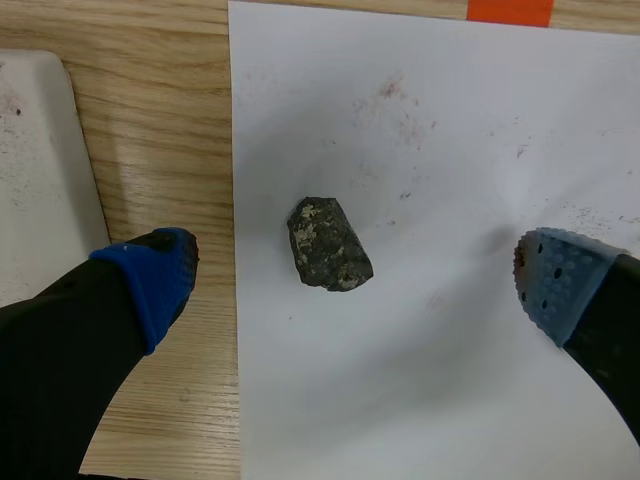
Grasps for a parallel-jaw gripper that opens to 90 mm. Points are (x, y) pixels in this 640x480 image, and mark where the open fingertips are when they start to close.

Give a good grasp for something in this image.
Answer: [[255, 227], [411, 243]]

